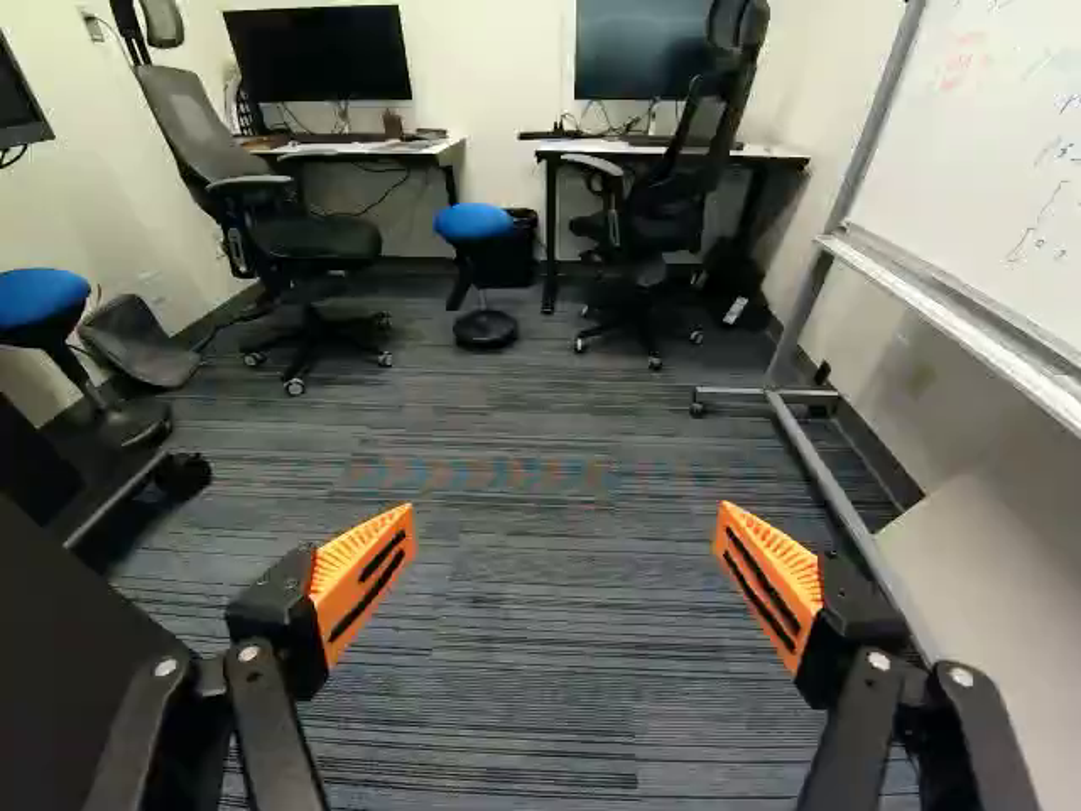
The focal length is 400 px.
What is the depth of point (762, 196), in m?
2.257
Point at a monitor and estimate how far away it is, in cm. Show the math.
Location: (325, 51)
Edges: (236, 57), (403, 52)
Size in the image = √((403 − 236)² + (57 − 52)²) = 167 px
True size ≈ 81.5 cm
Distance from the camera = focal length × true size ÷ size in the image = 400 × 81.5 ÷ 167 = 195.2 cm
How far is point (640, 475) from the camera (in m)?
1.373
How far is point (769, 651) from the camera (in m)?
0.945
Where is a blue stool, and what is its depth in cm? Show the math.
Location: (475, 227)
Edges: (473, 203), (478, 348)
Size in the image = √((478 − 473)² + (348 − 203)²) = 145 px
True size ≈ 62.3 cm
Distance from the camera = focal length × true size ÷ size in the image = 400 × 62.3 ÷ 145 = 171.9 cm
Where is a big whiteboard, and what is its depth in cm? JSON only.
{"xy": [970, 190], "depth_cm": 75.8}
